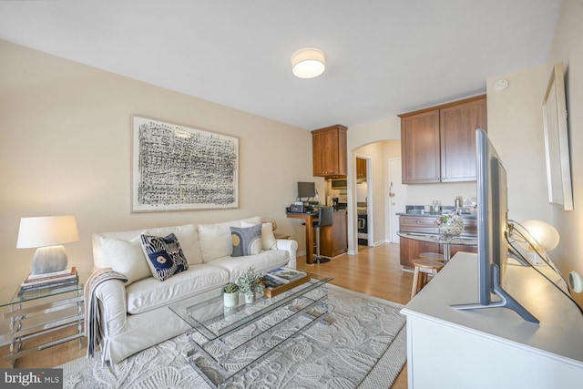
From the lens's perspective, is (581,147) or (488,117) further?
(488,117)

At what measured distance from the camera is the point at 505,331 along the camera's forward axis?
73cm

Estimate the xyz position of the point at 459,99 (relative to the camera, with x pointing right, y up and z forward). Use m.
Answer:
(2.37, 1.33, 3.33)

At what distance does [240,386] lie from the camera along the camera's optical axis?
149 cm

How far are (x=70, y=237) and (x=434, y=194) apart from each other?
450 centimetres

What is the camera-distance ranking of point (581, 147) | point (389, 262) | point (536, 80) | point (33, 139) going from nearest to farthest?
1. point (581, 147)
2. point (33, 139)
3. point (536, 80)
4. point (389, 262)

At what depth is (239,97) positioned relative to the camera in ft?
10.6

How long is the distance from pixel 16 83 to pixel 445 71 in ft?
13.6

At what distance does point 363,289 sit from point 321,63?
260cm

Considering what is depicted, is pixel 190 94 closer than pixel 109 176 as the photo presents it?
No

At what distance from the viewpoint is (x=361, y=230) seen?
18.9ft

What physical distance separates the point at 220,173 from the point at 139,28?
1.84 meters

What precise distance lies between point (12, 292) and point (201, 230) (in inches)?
59.7

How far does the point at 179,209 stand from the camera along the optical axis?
3.00 m

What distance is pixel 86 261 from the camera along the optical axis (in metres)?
2.36

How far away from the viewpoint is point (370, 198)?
217 inches

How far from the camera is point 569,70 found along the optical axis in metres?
1.50

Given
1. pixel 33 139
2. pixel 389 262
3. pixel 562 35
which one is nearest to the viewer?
pixel 562 35

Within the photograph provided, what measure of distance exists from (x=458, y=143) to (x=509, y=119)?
0.69 meters

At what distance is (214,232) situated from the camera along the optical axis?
2928 mm

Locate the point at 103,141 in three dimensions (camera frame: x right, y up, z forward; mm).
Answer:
(-1968, 553, 2475)

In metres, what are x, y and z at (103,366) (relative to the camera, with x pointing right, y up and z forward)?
(-1.32, -1.21, 1.66)
